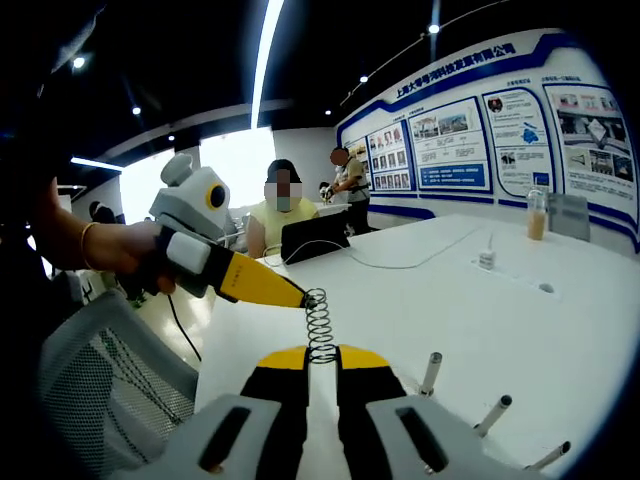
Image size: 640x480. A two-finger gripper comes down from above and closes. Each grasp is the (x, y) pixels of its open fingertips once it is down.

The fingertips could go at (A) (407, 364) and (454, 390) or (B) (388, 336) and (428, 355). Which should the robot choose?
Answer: A

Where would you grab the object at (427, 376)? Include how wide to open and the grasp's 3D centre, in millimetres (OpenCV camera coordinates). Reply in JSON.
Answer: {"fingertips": [[408, 365], [454, 388]], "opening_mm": 57, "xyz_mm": [102, 123, 154]}

